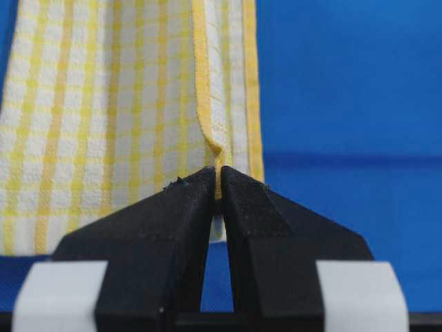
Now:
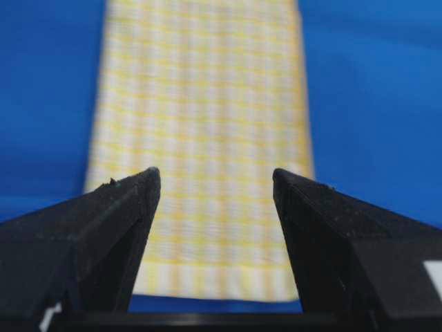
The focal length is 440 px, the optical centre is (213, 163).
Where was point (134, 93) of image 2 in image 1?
[54, 19]
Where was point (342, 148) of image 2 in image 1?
[305, 76]
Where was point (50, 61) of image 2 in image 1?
out of view
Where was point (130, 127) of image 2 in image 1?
[51, 60]
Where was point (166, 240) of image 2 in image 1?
[99, 190]
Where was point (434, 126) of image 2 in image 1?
[408, 48]
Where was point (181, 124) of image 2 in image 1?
[113, 55]
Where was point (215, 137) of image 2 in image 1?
[155, 68]
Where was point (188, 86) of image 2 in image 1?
[120, 9]
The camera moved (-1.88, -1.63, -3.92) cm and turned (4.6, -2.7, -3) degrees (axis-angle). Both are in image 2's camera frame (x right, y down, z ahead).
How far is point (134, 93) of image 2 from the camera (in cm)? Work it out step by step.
In image 1: (54, 19)
Lens distortion: small
Without the rotation = (54, 19) rotated by (-4.6, 2.7, 3) degrees = (87, 52)
Shift in x = 87 - 134 = -47 px
Pixels from centre = 87 - 213 = -126 px
Depth = (focal length * move right - pixels from centre * move ahead) / shift = (440 * (-1.88) - (-126) * (-3.92)) / (-47) = (-827.2 - 493.92) / (-47) = -1321.12 / (-47) = 28.1 cm
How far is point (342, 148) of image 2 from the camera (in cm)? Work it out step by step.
In image 1: (305, 76)
Lens distortion: small
Without the rotation = (305, 76) rotated by (-4.6, 2.7, 3) degrees = (329, 117)
Shift in y = 117 - 148 = -31 px
Pixels from centre = 117 - 163 = -46 px
Depth = (focal length * move down - pixels from centre * move ahead) / shift = (440 * (-1.63) - (-46) * (-3.92)) / (-31) = (-717.2 - 180.32) / (-31) = -897.52 / (-31) = 29.0 cm
